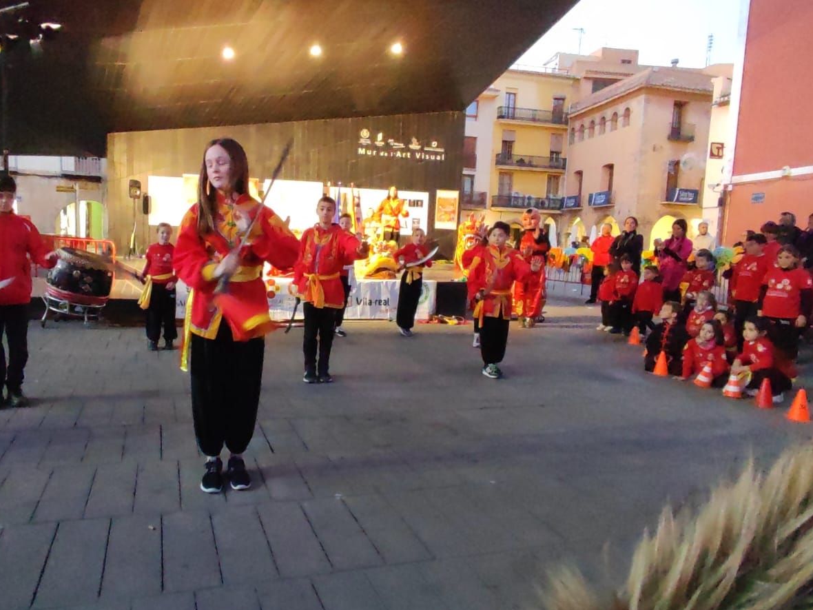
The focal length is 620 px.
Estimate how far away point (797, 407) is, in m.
5.289
